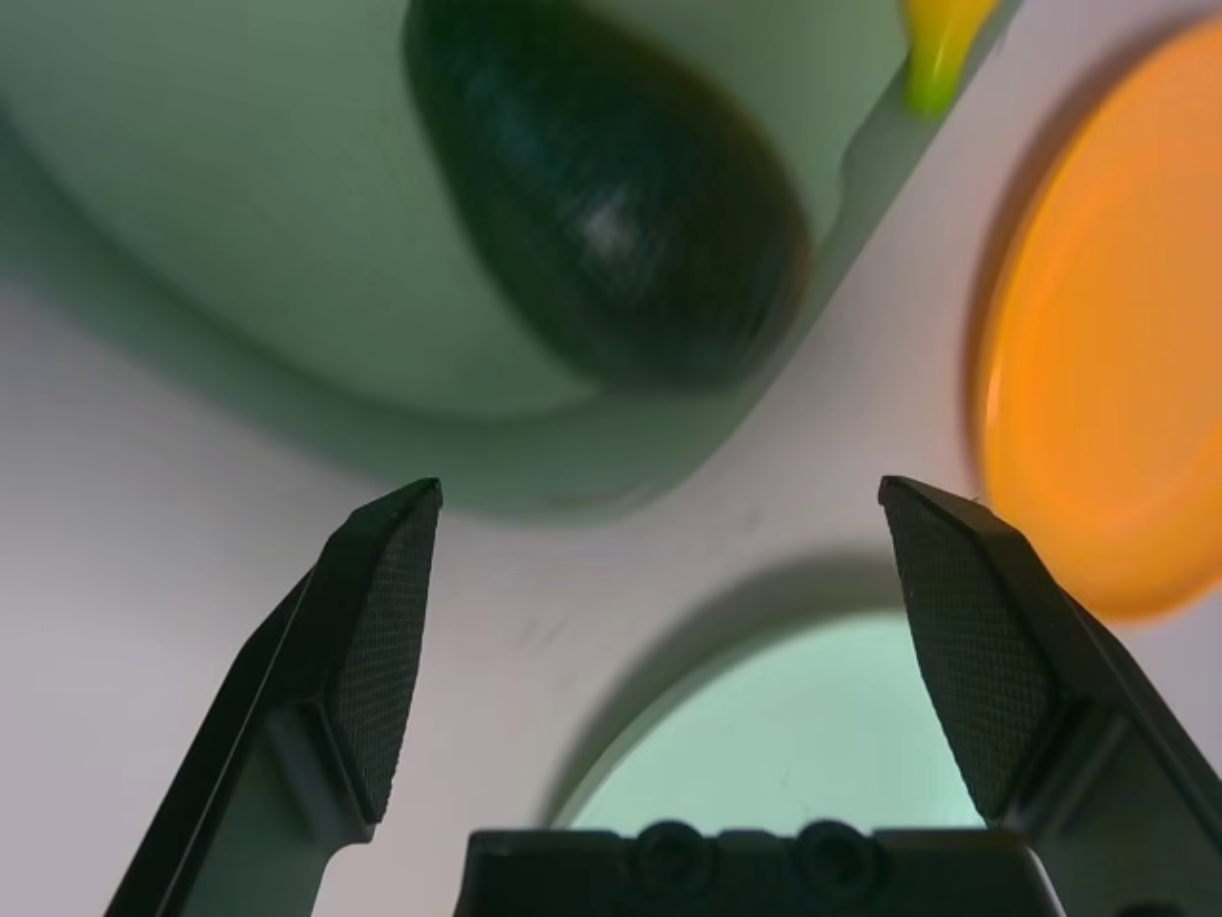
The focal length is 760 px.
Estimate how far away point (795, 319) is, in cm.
19.9
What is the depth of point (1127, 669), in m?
0.078
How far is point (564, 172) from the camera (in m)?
0.156
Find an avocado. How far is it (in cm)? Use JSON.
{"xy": [611, 193], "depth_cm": 15.6}
